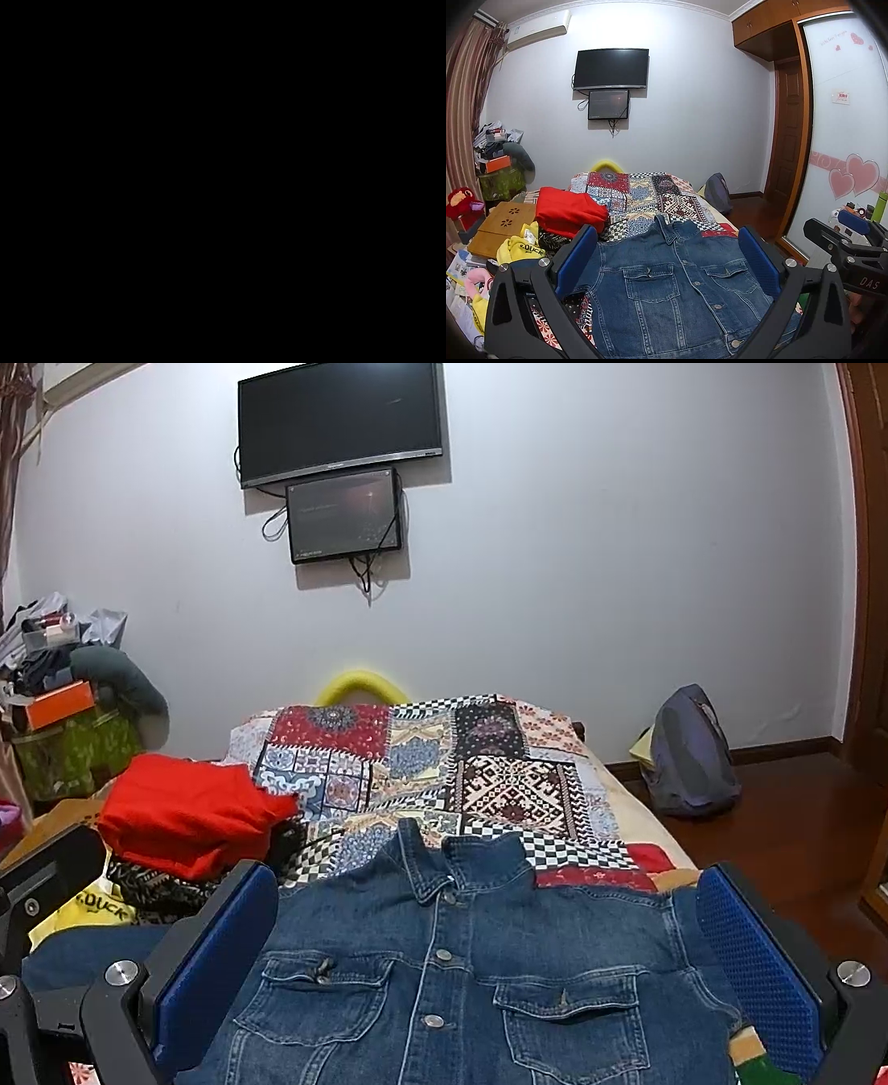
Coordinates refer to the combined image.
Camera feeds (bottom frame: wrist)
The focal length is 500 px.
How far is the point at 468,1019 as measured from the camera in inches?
14.34

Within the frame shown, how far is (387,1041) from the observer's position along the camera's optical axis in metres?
0.324

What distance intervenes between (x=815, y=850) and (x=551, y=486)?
1.519 metres

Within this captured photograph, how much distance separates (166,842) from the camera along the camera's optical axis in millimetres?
546

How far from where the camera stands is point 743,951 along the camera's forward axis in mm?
79

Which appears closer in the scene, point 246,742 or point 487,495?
point 246,742

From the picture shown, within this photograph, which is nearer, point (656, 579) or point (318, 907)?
point (318, 907)

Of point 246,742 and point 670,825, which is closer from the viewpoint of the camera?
point 246,742

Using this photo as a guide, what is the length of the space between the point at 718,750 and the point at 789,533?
3.170ft

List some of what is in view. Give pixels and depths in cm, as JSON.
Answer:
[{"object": "patchwork bedspread", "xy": [433, 760], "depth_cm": 95.6}, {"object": "backpack", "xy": [690, 752], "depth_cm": 157.5}, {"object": "blue denim jacket", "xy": [465, 1024], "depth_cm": 35.5}]

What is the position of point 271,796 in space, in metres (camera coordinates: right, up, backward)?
(-0.270, -0.113, -0.737)

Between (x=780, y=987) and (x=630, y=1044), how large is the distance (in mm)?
352

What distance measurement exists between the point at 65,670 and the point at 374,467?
4.279 feet

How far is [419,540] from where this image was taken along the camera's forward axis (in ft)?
5.365

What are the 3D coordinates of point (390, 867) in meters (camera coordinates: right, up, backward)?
(-0.064, -0.168, -0.572)

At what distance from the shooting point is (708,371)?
135.2 centimetres

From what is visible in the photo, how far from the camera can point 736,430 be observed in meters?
1.421

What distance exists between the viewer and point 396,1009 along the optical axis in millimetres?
369
